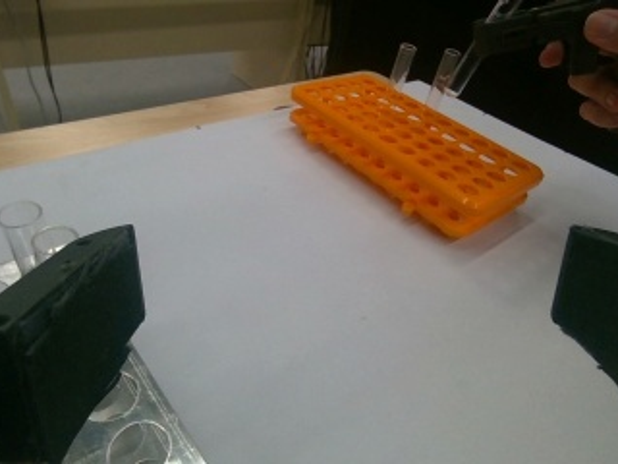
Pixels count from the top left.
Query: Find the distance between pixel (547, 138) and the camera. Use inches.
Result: 43.0 inches
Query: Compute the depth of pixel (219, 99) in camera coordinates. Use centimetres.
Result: 55.9 centimetres
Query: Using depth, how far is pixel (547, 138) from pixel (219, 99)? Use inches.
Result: 36.0 inches
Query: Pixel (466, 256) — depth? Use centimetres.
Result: 35.5 centimetres
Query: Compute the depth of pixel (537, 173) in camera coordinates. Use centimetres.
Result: 38.7 centimetres
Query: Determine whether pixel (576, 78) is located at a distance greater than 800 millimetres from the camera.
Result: No
